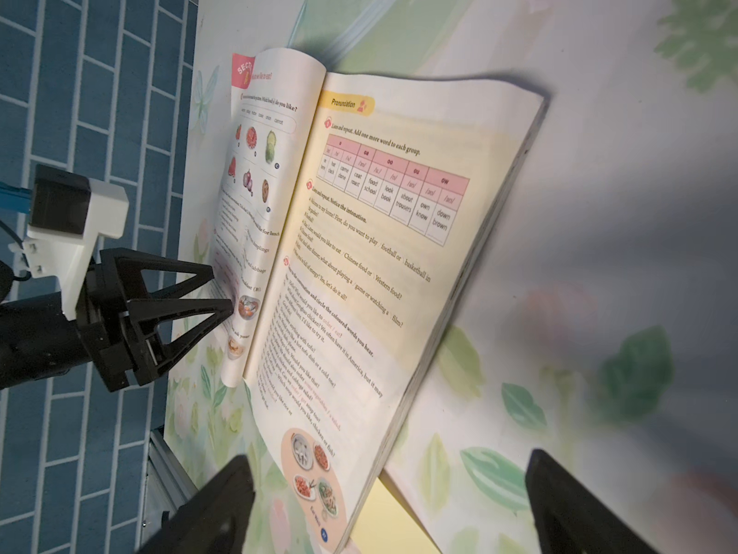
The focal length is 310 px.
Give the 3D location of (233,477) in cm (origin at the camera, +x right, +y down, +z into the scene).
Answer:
(-3.6, 5.0, 8.3)

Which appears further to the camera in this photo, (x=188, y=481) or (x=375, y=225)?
(x=188, y=481)

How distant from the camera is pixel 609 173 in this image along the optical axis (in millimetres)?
115

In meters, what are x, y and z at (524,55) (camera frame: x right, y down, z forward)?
(0.071, -0.093, 0.140)

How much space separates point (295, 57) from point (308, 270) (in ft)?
0.462

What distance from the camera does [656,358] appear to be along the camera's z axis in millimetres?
101

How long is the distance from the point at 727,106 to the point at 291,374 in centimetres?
25.3

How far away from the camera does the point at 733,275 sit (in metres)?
0.090

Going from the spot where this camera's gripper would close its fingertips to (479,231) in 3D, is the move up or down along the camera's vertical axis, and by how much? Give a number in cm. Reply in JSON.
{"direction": "up", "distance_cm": 7.2}

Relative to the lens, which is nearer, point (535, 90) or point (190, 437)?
point (535, 90)

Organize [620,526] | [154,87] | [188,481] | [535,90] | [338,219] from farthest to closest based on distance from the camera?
[154,87]
[188,481]
[338,219]
[535,90]
[620,526]

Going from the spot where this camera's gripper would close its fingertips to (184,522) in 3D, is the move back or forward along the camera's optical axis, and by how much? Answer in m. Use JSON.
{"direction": "back", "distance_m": 0.026}

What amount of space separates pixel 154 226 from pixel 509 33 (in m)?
0.585

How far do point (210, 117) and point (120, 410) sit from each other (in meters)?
0.455

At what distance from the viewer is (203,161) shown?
0.462 metres

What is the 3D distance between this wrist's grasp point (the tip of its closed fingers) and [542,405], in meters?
0.073

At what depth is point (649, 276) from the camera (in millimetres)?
104

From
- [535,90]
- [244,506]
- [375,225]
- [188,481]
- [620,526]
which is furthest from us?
[188,481]

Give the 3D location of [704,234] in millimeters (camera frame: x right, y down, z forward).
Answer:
(108, -13, 96)

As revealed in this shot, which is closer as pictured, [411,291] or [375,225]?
[411,291]

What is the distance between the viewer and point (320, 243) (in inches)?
8.80

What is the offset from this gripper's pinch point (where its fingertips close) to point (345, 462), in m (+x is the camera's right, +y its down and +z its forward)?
(-0.019, 0.055, 0.099)

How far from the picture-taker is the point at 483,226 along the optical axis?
143 millimetres

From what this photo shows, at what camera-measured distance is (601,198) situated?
4.56 inches

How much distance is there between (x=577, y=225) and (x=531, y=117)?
49mm

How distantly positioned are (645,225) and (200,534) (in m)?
0.156

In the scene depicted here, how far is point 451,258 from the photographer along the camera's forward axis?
0.496 ft
